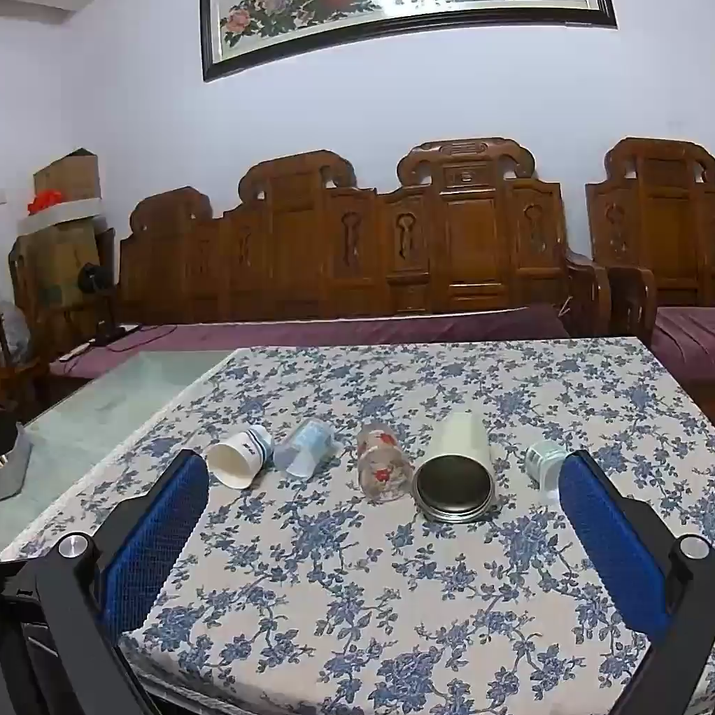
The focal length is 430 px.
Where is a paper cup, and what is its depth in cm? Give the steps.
Pixel: (236, 458)
Endpoints: (230, 435), (253, 480)
Size in the image = sqrt((253 - 230)**2 + (480 - 435)**2) = 51 px
Actual size ~ 6.6 cm
Depth = focal length * actual size / size in the image = 430 * 6.6 / 51 = 55.6 cm
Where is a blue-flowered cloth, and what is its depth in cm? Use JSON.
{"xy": [321, 616], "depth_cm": 33.9}
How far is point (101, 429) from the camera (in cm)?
71.9
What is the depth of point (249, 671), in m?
0.27
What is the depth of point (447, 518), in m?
0.45
